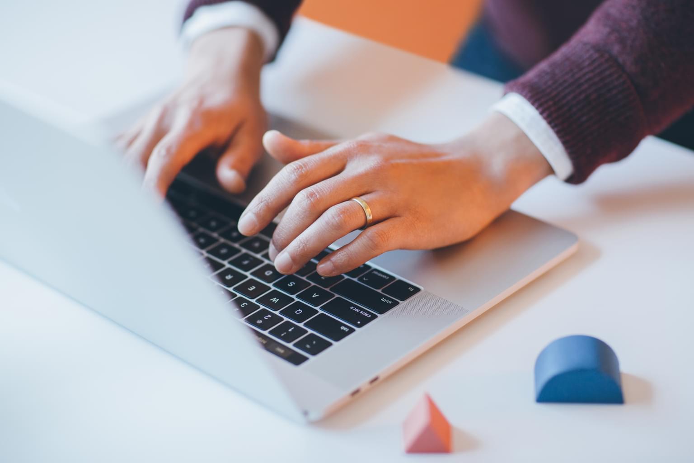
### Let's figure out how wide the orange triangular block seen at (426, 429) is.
about 2.9 cm

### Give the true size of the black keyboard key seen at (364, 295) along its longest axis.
about 3.8 cm

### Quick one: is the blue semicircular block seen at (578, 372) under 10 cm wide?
yes

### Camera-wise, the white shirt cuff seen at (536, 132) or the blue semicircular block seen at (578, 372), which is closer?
the blue semicircular block

